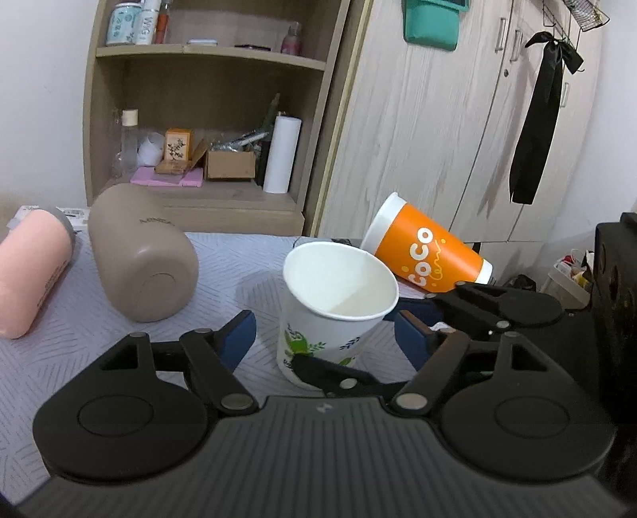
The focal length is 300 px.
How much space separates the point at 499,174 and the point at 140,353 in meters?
0.922

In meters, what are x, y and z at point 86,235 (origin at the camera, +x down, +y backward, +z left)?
(-0.013, -0.254, 0.263)

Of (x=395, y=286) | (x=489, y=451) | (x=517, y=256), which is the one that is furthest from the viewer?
(x=517, y=256)

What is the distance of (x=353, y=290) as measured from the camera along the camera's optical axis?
19.0cm

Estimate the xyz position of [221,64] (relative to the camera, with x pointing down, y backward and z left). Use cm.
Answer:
(-50.2, -67.3, 27.9)

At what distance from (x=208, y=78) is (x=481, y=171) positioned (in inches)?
31.33

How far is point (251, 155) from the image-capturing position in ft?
2.266

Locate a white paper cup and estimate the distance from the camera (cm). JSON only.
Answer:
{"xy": [330, 319], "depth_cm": 14.0}

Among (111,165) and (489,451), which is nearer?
(489,451)

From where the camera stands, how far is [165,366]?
0.086 metres

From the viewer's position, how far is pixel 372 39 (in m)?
0.455

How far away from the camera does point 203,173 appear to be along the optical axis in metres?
0.697

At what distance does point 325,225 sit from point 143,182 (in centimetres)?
43.6

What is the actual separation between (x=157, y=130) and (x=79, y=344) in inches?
29.01

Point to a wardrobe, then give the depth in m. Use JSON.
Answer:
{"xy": [458, 120], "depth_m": 0.606}

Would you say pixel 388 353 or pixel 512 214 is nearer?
pixel 388 353

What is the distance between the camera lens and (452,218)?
77.1 cm

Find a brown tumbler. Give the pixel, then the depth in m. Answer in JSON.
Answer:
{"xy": [143, 255], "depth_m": 0.163}

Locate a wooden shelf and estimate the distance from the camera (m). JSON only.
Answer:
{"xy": [207, 110], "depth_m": 0.733}

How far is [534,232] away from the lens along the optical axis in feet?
3.385

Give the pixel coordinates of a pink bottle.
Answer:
(31,267)

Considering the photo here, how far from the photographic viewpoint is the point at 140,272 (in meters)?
0.164
